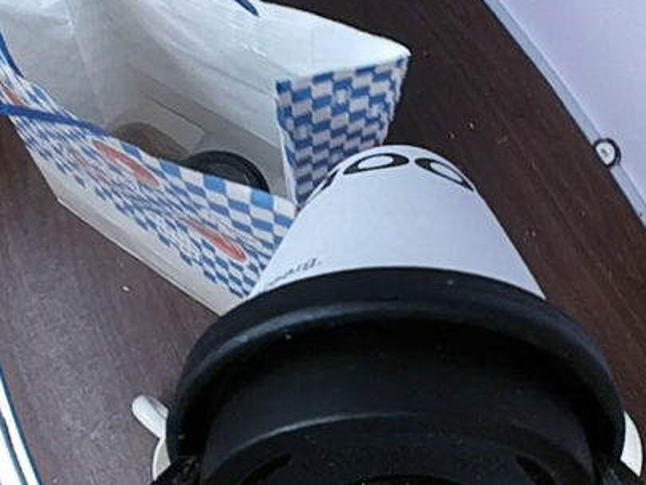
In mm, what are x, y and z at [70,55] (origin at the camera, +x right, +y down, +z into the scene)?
(-198, -139, 371)

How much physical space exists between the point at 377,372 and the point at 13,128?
0.619 metres

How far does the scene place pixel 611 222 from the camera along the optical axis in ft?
1.840

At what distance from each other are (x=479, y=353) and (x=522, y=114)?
0.593 metres

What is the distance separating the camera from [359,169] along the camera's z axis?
0.509ft

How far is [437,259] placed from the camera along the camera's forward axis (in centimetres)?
9.0

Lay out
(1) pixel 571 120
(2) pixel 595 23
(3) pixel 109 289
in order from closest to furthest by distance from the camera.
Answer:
(3) pixel 109 289
(2) pixel 595 23
(1) pixel 571 120

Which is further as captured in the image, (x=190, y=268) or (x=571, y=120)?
(x=571, y=120)

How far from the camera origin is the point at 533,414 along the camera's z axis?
0.071m

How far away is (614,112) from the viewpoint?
57.7cm

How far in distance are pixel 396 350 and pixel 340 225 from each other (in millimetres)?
44

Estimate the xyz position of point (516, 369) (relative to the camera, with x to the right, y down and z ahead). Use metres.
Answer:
(0.028, 0.019, 0.075)

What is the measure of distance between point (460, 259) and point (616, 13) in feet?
1.898

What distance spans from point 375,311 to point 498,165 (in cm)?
54.3

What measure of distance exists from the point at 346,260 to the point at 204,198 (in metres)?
0.193

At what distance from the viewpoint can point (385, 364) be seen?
7.3 cm

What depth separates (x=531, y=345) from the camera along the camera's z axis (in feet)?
0.249

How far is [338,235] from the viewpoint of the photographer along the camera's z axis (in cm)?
10.8

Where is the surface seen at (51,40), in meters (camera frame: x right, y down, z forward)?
(-0.202, -0.141, 0.344)

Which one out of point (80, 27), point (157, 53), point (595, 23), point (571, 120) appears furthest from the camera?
point (571, 120)

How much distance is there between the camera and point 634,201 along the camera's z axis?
57.9cm

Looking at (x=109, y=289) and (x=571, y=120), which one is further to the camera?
(x=571, y=120)

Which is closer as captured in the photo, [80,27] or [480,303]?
[480,303]
